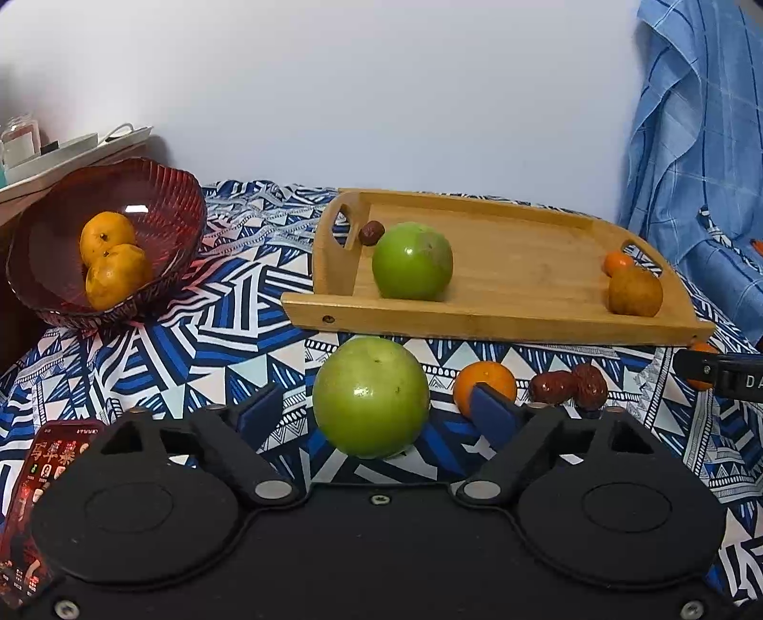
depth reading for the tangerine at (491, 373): 0.179 metres
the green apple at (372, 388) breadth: 0.052 metres
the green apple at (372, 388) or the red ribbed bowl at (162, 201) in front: the green apple
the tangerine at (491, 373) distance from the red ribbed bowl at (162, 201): 0.349 metres
